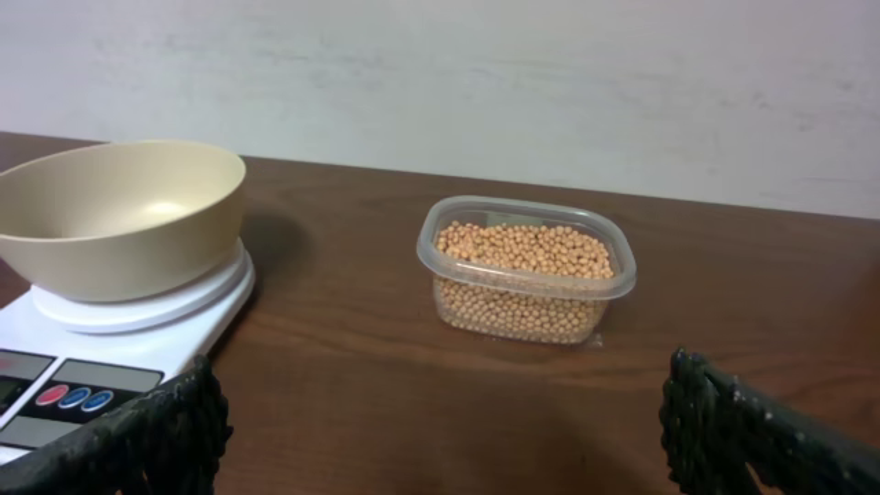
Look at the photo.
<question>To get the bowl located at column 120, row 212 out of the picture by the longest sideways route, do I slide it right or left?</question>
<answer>Right.</answer>
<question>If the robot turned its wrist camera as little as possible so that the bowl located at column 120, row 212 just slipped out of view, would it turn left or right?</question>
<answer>Right.</answer>
